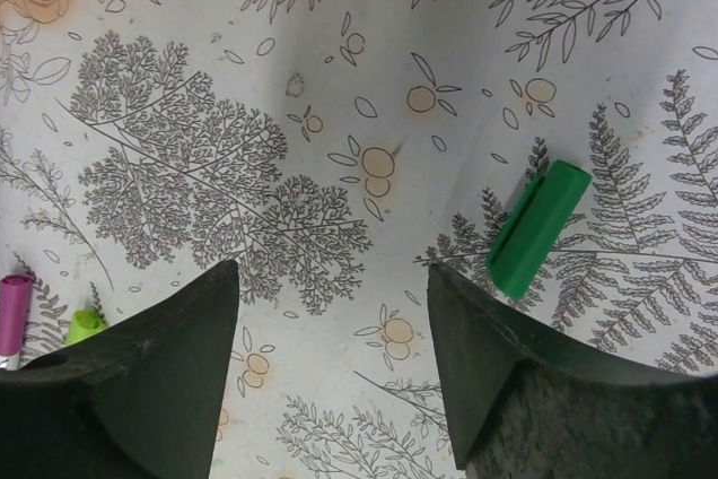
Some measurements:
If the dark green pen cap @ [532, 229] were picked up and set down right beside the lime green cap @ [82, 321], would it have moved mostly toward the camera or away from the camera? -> away from the camera
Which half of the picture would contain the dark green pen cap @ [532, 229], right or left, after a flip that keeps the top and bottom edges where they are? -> left
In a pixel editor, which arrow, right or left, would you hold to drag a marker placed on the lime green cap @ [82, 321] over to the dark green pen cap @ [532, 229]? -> right
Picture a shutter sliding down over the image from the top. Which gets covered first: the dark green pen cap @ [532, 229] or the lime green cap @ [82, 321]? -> the dark green pen cap
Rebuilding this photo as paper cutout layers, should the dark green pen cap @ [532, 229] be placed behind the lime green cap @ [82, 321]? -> no
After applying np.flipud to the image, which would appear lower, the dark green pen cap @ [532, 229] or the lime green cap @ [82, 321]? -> the dark green pen cap
